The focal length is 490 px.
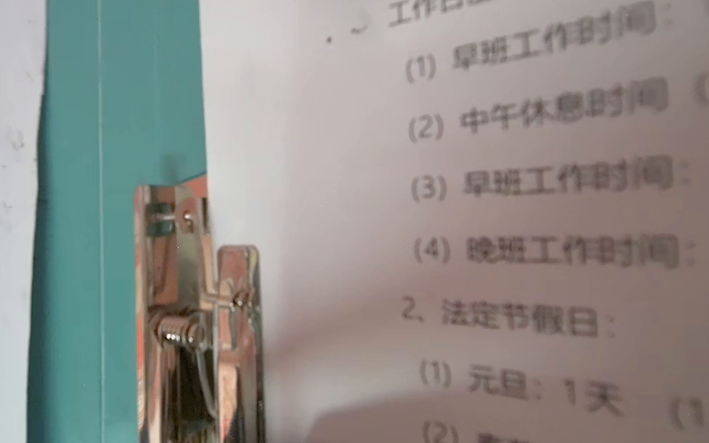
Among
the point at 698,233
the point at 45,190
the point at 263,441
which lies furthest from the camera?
the point at 45,190

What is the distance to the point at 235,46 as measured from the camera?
10.5cm

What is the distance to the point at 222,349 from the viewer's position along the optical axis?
0.339 ft

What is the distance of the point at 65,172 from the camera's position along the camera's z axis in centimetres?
12.4

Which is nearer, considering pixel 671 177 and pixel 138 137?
pixel 671 177

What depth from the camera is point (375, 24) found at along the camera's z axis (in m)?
0.093

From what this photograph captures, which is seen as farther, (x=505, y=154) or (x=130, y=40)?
(x=130, y=40)

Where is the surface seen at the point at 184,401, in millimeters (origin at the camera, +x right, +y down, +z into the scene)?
(-38, 38, 104)

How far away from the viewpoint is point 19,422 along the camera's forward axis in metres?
0.123

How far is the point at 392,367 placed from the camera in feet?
0.306

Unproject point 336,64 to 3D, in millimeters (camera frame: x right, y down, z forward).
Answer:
(-4, -29, 96)

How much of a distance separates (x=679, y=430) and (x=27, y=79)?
15.9 centimetres

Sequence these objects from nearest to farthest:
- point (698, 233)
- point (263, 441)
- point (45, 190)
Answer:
point (698, 233) → point (263, 441) → point (45, 190)

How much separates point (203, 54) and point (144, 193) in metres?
0.034

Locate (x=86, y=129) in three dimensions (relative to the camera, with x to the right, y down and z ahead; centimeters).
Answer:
(-7.4, -2.4, 12.1)

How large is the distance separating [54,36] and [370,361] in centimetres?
12.0

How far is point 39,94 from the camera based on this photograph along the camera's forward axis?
12.7 centimetres

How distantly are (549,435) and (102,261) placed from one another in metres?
0.102

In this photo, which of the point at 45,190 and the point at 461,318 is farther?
the point at 45,190

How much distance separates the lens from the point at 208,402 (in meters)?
0.104

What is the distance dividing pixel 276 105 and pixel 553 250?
0.055m

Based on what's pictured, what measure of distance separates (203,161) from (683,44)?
84mm

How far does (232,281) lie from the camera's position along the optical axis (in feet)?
0.340
